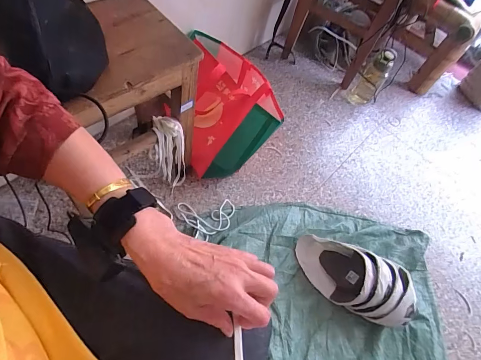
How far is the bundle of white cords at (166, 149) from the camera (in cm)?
84.8
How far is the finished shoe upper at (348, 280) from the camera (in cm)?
80.8
